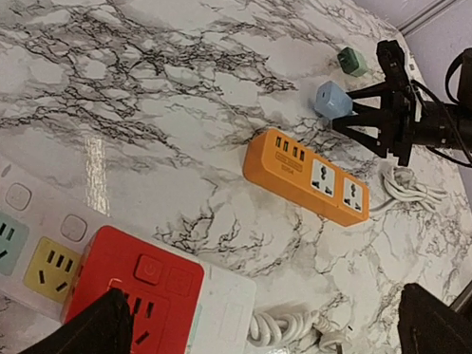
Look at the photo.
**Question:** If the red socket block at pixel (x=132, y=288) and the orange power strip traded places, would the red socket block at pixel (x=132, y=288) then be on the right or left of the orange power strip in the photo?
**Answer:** Right.

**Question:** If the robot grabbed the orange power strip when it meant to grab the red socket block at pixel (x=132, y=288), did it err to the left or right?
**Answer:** Right.

